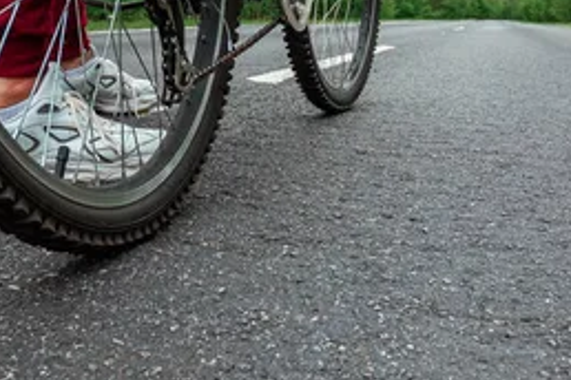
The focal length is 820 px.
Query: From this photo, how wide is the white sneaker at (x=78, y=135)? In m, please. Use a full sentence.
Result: Width-wise, the white sneaker at (x=78, y=135) comes in at 0.11 m.
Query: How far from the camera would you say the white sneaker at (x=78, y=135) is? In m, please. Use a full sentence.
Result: The white sneaker at (x=78, y=135) sits 1.21 m from the camera.
